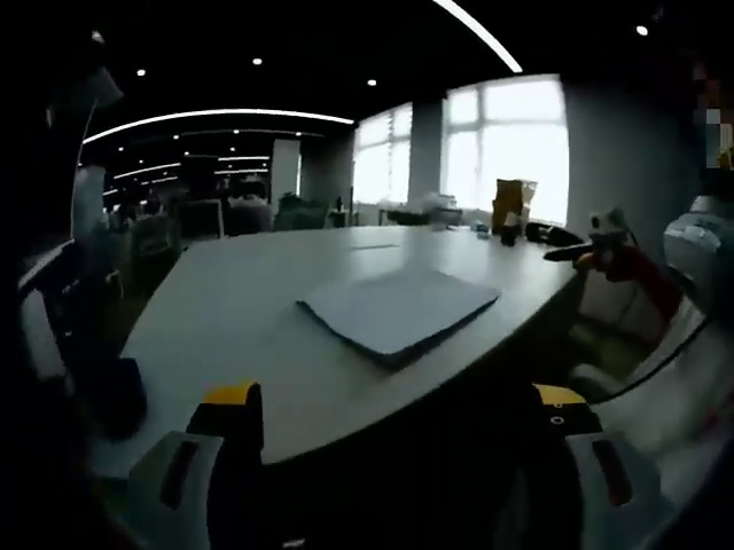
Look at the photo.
Give me the depth of the surface at (279, 267). (in cm) Approximately 52.7 centimeters.
Tell me the distance from the camera to the surface at (251, 254). (in cm) 65.2 centimeters.
Distance to the surface at (298, 150) exceeds distance to the surface at (412, 238) by how much (cm)? By about 420.8 centimeters.
between the surface at (426, 363) and the surface at (445, 103) which is further from camera The surface at (445, 103) lies farther out.
